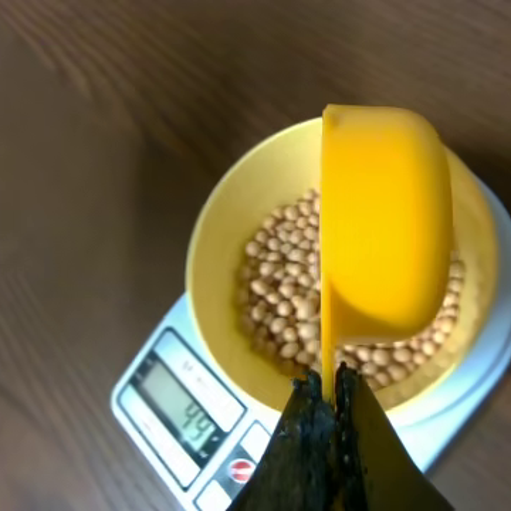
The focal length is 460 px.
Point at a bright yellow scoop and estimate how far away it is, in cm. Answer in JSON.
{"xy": [386, 185], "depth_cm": 10.1}
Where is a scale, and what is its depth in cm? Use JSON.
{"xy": [198, 426], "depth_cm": 23.9}
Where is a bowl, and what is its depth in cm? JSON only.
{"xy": [273, 175], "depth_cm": 20.7}
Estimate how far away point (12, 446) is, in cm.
29.2
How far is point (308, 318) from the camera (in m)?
0.201
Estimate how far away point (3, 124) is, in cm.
39.0
